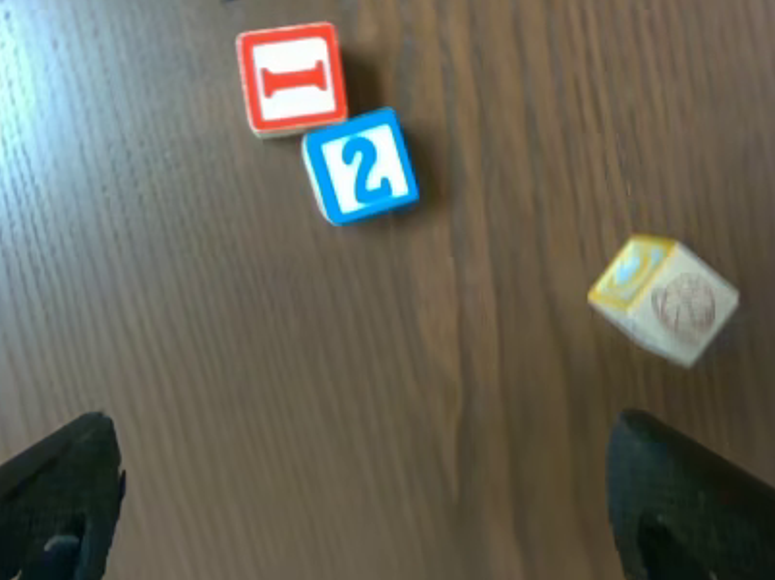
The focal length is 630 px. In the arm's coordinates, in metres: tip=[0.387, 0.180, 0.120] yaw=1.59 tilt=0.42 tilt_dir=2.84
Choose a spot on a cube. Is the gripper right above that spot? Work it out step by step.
Cube: pixel (287, 57)
Spot straight below the gripper: (303, 315)
Error right in the picture: about -0.006 m
Error up in the picture: about 0.084 m
Picture right, in the arm's axes = (cos(yaw), sin(yaw)) = (cos(1.59), sin(1.59)) = (-0.019, 1.000)
Picture up, in the arm's axes = (-sin(yaw), cos(yaw)) = (-1.000, -0.019)
Move = error right * picture right + error up * picture up = -0.006 * (-0.019, 1.000) + 0.084 * (-1.000, -0.019) = (-0.084, -0.008) m
Goal = tip + move = (0.387, 0.180) + (-0.084, -0.008) = (0.303, 0.172) m
Distance to move = sqrt((-0.084)^2 + (-0.008)^2) = 0.084 m
Lined up (within 0.02 m)? 0.084 >= 0.02, so no
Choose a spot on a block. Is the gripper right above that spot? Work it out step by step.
Block: pixel (663, 298)
Spot straight below the gripper: (303, 315)
Error right in the picture: about 0.118 m
Error up in the picture: about 0.010 m
Picture right, in the arm's axes = (cos(yaw), sin(yaw)) = (cos(1.59), sin(1.59)) = (-0.019, 1.000)
Picture up, in the arm's axes = (-sin(yaw), cos(yaw)) = (-1.000, -0.019)
Move = error right * picture right + error up * picture up = 0.118 * (-0.019, 1.000) + 0.010 * (-1.000, -0.019) = (-0.012, 0.118) m
Goal = tip + move = (0.387, 0.180) + (-0.012, 0.118) = (0.375, 0.298) m
Distance to move = sqrt((-0.012)^2 + 0.118^2) = 0.119 m
Lined up (within 0.02 m)? 0.119 >= 0.02, so no
